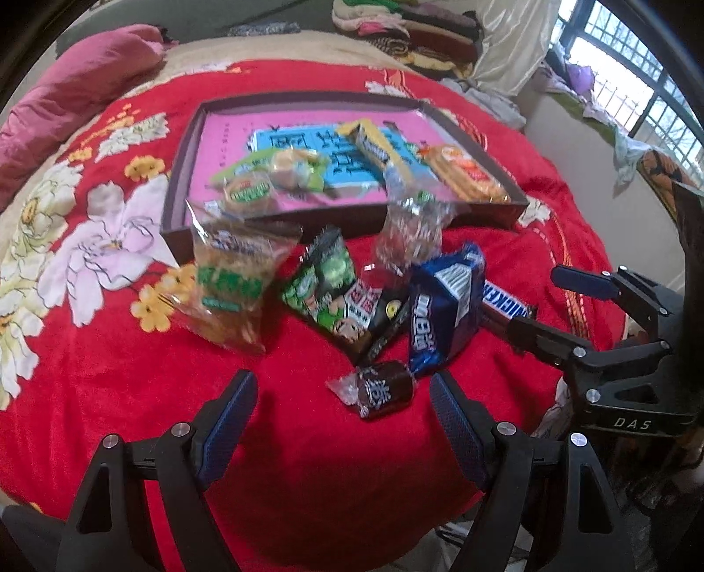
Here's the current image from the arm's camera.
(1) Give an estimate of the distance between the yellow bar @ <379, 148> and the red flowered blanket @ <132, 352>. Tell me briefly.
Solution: Roughly 8.7 inches.
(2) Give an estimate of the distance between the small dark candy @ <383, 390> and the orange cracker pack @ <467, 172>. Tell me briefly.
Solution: Roughly 8.2 inches.
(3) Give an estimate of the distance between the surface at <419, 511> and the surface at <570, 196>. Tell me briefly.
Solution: Roughly 19.5 inches.
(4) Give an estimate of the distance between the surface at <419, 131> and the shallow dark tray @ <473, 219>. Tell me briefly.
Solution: Roughly 6.8 inches.
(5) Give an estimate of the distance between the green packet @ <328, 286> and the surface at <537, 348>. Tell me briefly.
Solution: Roughly 4.7 inches.
